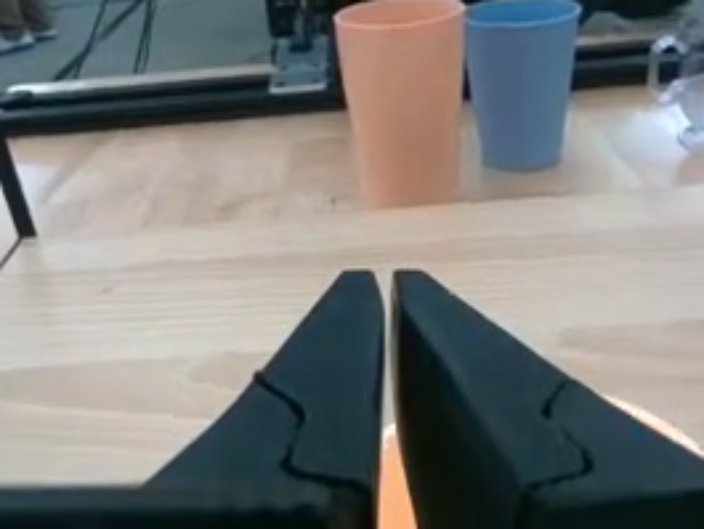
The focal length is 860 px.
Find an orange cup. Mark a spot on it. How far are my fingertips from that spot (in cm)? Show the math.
Where the fingertips would meet: at (387, 317), depth ≈ 11.0 cm
Orange cup: at (397, 33), depth ≈ 48.5 cm
Ahead = object depth - fingertip depth = 48.5 - 11.0 = 37.5 cm
Right of the fingertips ≈ 4.1 cm
Down from the fingertips ≈ -9.4 cm
Total distance = √(ahead² + right² + down²) = √(37.5² + 4.1² + (-9.4)²) = 38.9 cm
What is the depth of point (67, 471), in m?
0.282
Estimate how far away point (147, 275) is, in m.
0.408
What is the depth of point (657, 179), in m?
0.553
